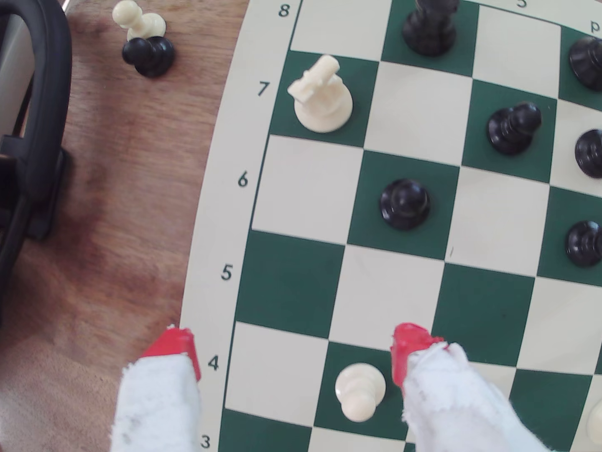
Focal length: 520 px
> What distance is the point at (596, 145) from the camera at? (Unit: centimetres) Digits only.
17.1
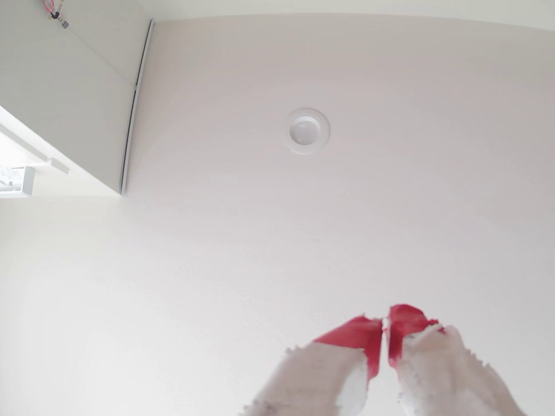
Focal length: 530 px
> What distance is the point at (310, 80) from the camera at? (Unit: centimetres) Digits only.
159.0
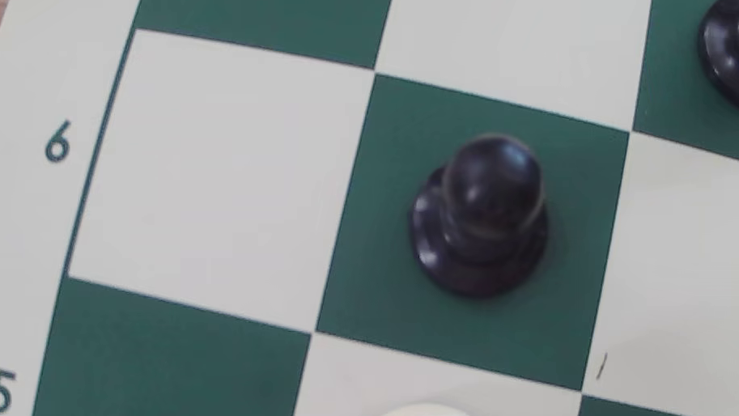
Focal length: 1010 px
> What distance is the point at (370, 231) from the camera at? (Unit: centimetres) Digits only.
13.8
